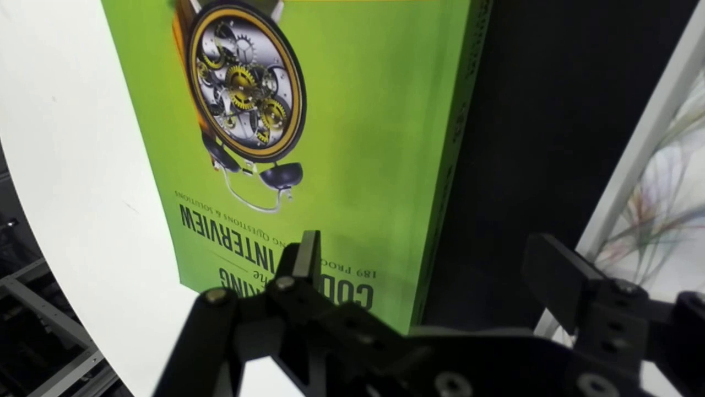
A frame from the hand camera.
Input: Distance, the point at <624, 52> to the point at <22, 309>?
1: 276.8 cm 2: 180.5 cm 3: 117.7 cm 4: 424.4 cm
Output: 1: 276.8 cm
Input: farther from camera: the point at <624, 52> or the point at <91, 368>?
1: the point at <91, 368> 2: the point at <624, 52>
Output: 1: the point at <91, 368>
Input: What is the depth value of the point at <239, 281>?
1: 46.4 cm 2: 32.9 cm 3: 23.4 cm 4: 16.6 cm
Output: 3: 23.4 cm
Input: Which of these two is further from the camera: the point at <107, 216>, the point at <22, 309>?
1: the point at <22, 309> 2: the point at <107, 216>
Output: 1: the point at <22, 309>
Input: Find the distance between the point at <463, 375> and the camera.
1: 11.2 cm 2: 7.1 cm
Output: 2: 7.1 cm
Input: Distance of the point at <639, 92> from camera < 26 cm?
1: No 2: Yes
Output: 2: Yes
Input: distance from the point at <239, 281> to the point at <639, 92>?
1: 10.9 cm 2: 21.7 cm
Output: 2: 21.7 cm
Input: How far is the point at <107, 216> from the point at <91, 368>?
1: 183.7 cm 2: 97.8 cm
Output: 1: 183.7 cm
